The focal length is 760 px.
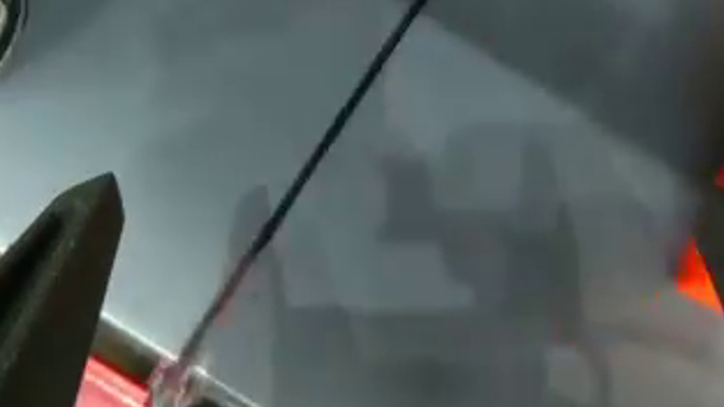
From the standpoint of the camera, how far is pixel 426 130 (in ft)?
0.757

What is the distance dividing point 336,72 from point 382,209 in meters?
0.045

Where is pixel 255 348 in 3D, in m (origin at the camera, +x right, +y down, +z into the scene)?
(-0.029, 0.040, 0.206)

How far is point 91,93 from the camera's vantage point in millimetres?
221

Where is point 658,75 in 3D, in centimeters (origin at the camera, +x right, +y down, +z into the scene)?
(9.6, -4.2, 24.6)

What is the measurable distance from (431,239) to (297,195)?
0.135 feet

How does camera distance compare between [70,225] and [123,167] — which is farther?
[123,167]

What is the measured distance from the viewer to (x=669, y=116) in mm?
243

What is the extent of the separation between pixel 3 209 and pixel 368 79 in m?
0.113

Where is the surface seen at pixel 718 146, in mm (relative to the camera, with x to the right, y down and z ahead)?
(114, -18, 242)

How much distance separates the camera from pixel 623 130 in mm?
239

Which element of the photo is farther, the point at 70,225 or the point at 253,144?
the point at 253,144

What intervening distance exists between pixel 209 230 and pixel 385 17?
0.087m

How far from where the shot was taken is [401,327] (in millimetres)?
213

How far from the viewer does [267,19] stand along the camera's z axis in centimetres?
23.4

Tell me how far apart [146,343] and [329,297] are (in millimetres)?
51

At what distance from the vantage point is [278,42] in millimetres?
233

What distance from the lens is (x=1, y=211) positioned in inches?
8.23

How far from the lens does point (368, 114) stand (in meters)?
0.230

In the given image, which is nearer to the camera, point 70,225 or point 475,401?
point 70,225

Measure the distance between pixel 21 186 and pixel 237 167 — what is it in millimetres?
60
